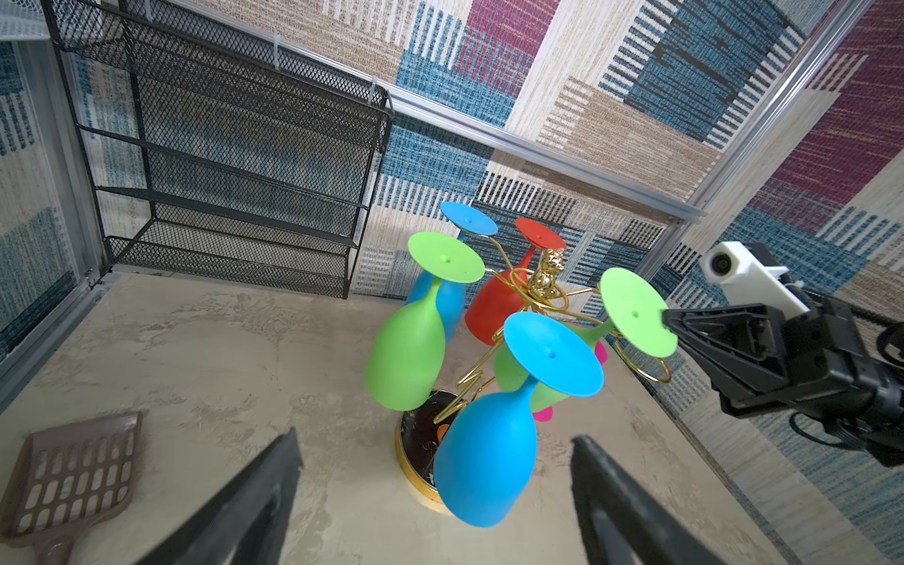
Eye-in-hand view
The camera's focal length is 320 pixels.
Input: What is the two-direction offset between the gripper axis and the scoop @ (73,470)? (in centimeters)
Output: 36.1cm left, then 22.3cm down
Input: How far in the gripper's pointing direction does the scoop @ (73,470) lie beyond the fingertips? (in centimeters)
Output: about 14.5cm
